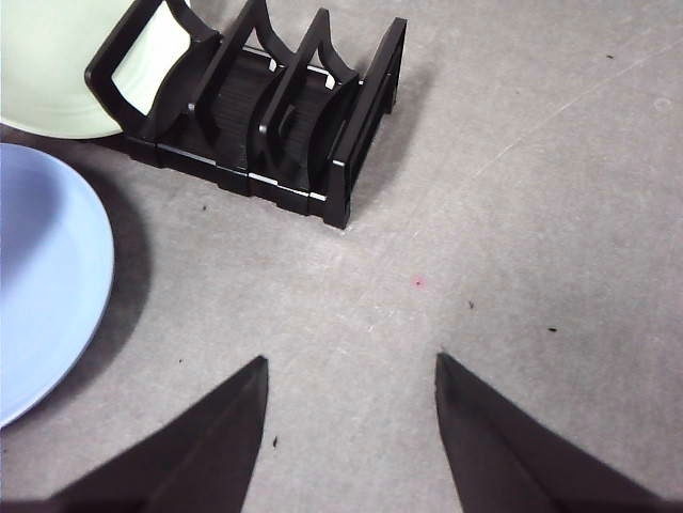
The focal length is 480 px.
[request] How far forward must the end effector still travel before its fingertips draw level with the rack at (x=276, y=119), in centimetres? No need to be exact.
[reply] Around 19 centimetres forward.
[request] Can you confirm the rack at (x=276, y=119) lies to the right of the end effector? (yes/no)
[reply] no
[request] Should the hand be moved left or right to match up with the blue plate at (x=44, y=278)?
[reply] For the blue plate at (x=44, y=278), it's left.
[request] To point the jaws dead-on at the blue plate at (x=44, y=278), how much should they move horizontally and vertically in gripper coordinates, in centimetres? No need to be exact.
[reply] Go 20 centimetres to the left and 6 centimetres down.
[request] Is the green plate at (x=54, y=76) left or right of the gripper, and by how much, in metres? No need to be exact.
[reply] 0.20 metres to the left, more or less.
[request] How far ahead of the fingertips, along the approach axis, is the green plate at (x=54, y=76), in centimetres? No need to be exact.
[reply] The green plate at (x=54, y=76): 24 centimetres.
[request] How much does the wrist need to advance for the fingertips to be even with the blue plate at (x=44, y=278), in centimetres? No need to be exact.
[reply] I'd say 19 centimetres.
